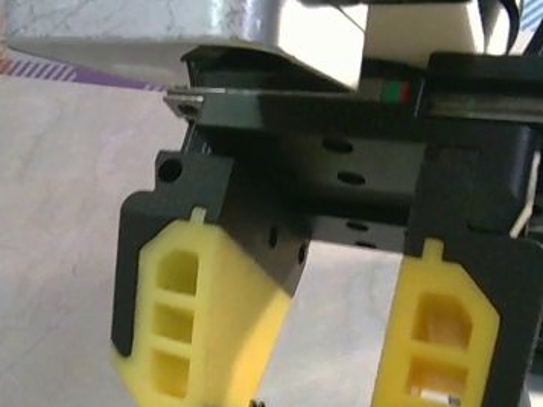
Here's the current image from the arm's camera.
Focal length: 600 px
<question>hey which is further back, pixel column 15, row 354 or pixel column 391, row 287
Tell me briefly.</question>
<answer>Probably pixel column 391, row 287.</answer>
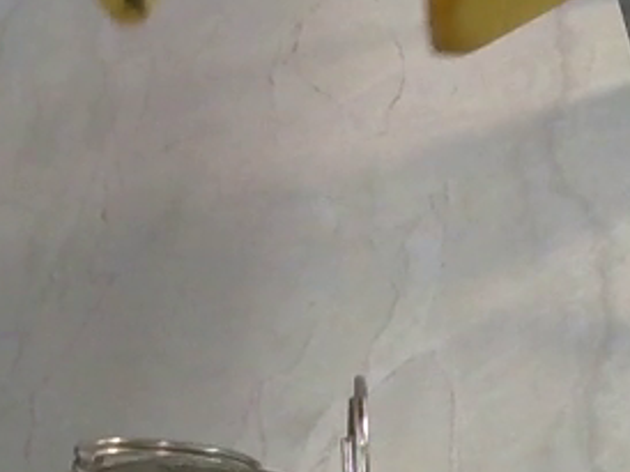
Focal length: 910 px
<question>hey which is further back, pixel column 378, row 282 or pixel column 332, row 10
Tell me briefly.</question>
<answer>Probably pixel column 332, row 10.</answer>
